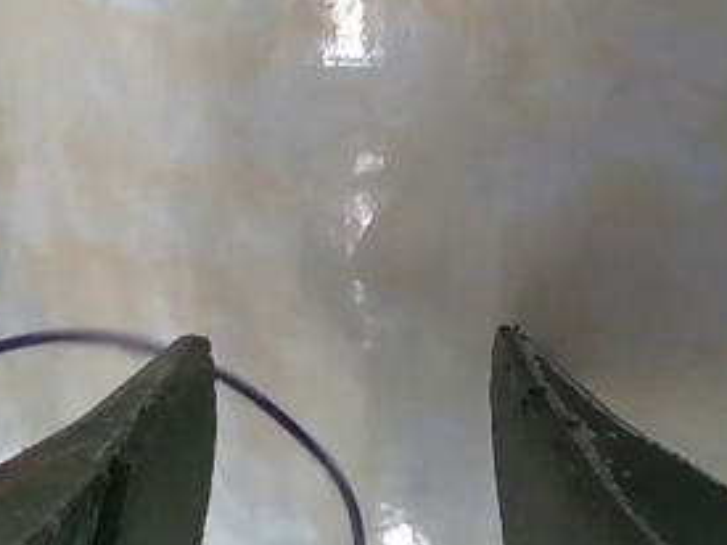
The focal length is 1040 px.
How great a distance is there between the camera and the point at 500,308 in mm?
151

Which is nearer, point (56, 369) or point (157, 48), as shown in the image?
point (157, 48)

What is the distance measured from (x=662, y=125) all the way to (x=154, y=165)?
86mm

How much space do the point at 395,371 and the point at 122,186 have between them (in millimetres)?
58

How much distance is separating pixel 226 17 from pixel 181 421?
0.223 feet

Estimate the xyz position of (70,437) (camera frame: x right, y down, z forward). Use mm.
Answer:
(-29, 16, 105)

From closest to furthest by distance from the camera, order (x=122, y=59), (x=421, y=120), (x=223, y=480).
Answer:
(x=421, y=120) → (x=122, y=59) → (x=223, y=480)

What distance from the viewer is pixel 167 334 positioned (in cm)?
18.8

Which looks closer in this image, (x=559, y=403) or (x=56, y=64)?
(x=559, y=403)

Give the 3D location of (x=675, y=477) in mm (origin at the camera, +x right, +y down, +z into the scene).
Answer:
(28, 19, 94)

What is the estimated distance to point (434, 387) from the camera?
16.2 cm

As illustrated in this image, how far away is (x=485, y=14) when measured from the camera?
0.136m

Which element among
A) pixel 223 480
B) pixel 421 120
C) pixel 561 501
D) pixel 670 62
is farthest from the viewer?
pixel 223 480

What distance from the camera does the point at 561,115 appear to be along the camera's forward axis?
0.136 m

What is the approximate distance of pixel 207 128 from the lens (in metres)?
0.167

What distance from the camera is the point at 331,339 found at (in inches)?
6.66

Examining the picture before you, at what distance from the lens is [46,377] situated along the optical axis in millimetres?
211

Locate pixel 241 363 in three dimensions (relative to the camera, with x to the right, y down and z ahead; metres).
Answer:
(-0.021, 0.016, 0.182)

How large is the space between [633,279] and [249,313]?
0.067 m

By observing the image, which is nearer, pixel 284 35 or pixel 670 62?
pixel 670 62

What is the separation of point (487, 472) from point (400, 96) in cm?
6.0

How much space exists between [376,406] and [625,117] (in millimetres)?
64

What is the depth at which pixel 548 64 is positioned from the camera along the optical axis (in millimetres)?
134
